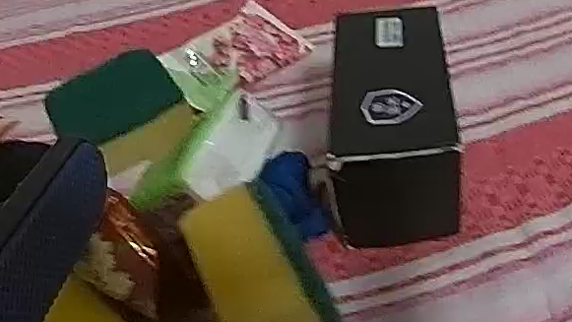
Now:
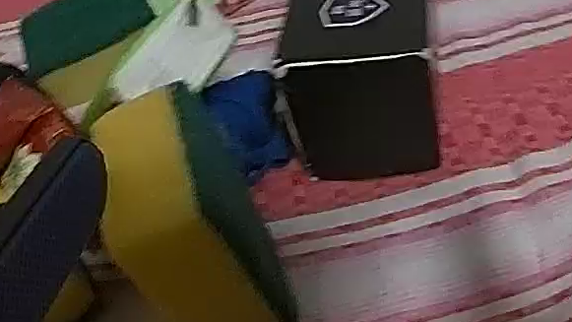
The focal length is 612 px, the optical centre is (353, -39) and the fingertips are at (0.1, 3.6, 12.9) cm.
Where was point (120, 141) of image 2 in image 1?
[210, 231]
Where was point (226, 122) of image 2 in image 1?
[279, 203]
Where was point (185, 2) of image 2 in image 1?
[235, 97]
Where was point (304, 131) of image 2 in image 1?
[344, 209]
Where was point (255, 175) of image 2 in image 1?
[303, 246]
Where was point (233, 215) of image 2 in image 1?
[304, 281]
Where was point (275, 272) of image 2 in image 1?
out of view
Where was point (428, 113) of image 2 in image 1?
[454, 191]
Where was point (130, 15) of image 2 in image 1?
[160, 95]
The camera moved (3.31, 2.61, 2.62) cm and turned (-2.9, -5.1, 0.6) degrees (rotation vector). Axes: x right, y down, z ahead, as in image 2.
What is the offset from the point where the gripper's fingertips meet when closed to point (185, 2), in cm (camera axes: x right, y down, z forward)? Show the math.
Same point in image 1: (235, 97)
Lens distortion: small
Without the rotation = (235, 97) rotated by (2.9, 5.1, -0.6) degrees = (293, 64)
Shift in x = 293 - 185 = 108 px
Pixels from centre = 293 - 353 = -60 px
Depth = (focal length * move right - pixels from centre * move ahead) / shift = (612 * 3.31 - (-60) * 2.62) / 108 = (2025.72 - (-157.2)) / 108 = 2182.92 / 108 = 20.2 cm
Right of the camera = (x - centre x) * depth / focal length = (185 - 353) * 20.2 / 612 = -5.5 cm
Down from the camera = (y - centre y) * depth / focal length = (2 - (-39)) * 20.2 / 612 = 1.4 cm
Offset = (right, down, depth) - fingertips = (-5.5, 1.4, 20.2) - (0.1, 3.6, 12.9) = (-5.6, -2.2, 7.3) cm
Would closing now pinch that exact spot? no
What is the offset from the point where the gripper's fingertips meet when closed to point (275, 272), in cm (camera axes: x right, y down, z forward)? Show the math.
Same point in image 1: out of view, so can't triangulate
Estimated depth ≈ 14.3 cm
Right of the camera ≈ -2.0 cm
Down from the camera ≈ 8.1 cm
Offset = (right, down, depth) - fingertips = (-2.0, 8.1, 14.3) - (0.1, 3.6, 12.9) = (-2.1, 4.5, 1.4) cm
Would closing now pinch that exact spot? no
